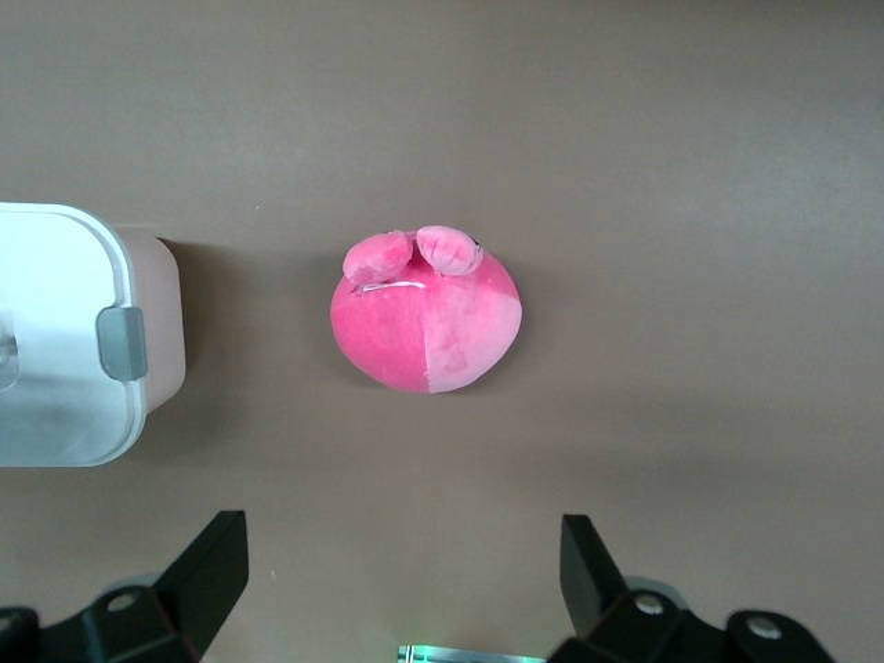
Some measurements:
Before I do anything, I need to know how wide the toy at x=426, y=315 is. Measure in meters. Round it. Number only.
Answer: 0.18
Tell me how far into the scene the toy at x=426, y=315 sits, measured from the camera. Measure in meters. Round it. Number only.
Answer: 0.47
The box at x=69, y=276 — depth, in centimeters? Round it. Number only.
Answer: 45
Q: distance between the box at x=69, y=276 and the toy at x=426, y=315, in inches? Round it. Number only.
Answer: 12
